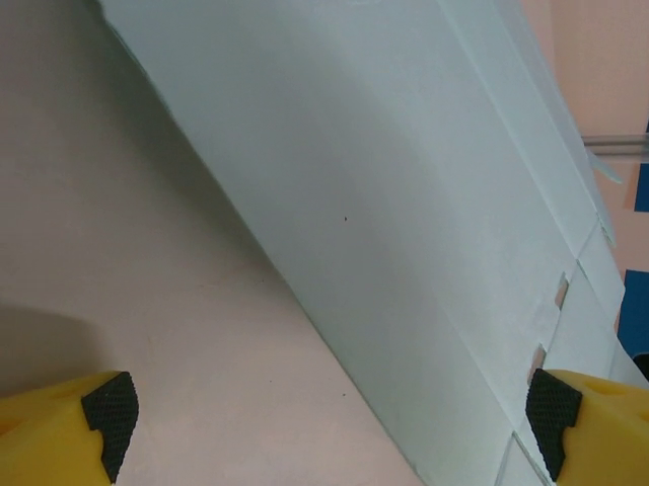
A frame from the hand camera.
Of pixel x=602, y=62 and pixel x=626, y=268, nearest the camera position is pixel x=602, y=62.
Of pixel x=243, y=439 and pixel x=34, y=61, nearest the camera position is pixel x=34, y=61.
Of pixel x=51, y=231 and pixel x=219, y=211, nearest the camera position is pixel x=51, y=231.
In camera coordinates, pixel x=271, y=309 has a depth of 5.7 in.
